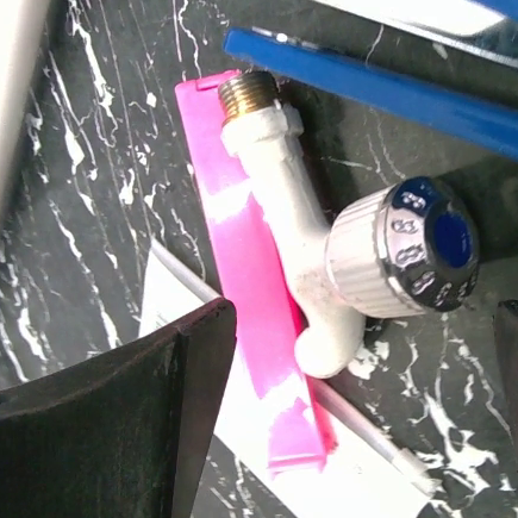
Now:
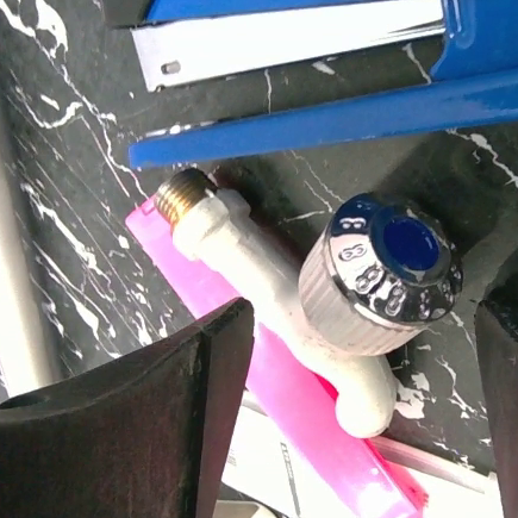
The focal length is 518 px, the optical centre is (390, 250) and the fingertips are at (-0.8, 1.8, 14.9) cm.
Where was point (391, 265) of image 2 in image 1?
[431, 251]
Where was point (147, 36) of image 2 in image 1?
out of view
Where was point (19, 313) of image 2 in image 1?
[1, 112]
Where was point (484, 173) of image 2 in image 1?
out of view
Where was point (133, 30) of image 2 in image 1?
out of view
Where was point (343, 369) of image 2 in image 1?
[325, 312]
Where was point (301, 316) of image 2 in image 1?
[317, 253]
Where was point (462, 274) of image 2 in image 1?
[476, 281]
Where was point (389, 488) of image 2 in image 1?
[309, 426]
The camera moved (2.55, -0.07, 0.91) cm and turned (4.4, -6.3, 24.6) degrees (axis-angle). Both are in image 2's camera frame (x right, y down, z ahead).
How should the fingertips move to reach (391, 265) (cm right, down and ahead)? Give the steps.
In image 1: (431, 251)
Lens distortion: small
Corrected for the turn = (431, 251) rotated by (-4.4, 6.3, -24.6) degrees = (493, 260)
Parallax in x = 493 - 391 = 102 px
Pixels from centre = 493 - 390 = 103 px
Depth = (focal length × move right - pixels from centre × move ahead) / parallax = (518 × 2.55 - 103 × 0.91) / 102 = (1320.9 - 93.73) / 102 = 1227.17 / 102 = 12.0 cm
Right of the camera = (x - centre x) × depth / focal length = (391 - 390) × 12.0 / 518 = 0.0 cm
Down from the camera = (y - centre y) × depth / focal length = (265 - 250) × 12.0 / 518 = 0.3 cm
From the fingertips = (right, down, depth) - fingertips = (0.0, 0.3, 12.0) - (-0.8, 1.8, 14.9) = (0.8, -1.5, -2.9) cm
Would closing now pinch that exact spot? no
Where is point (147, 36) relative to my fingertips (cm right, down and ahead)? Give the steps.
In image 1: out of view, so can't triangulate
Depth by eye ≈ 13.7 cm
Right of the camera = (x - centre x) × depth / focal length = (147 - 390) × 13.7 / 518 = -6.4 cm
Down from the camera = (y - centre y) × depth / focal length = (36 - 250) × 13.7 / 518 = -5.7 cm
From the fingertips = (right, down, depth) - fingertips = (-6.4, -5.7, 13.7) - (-0.8, 1.8, 14.9) = (-5.6, -7.5, -1.2) cm
Would closing now pinch that exact spot? no
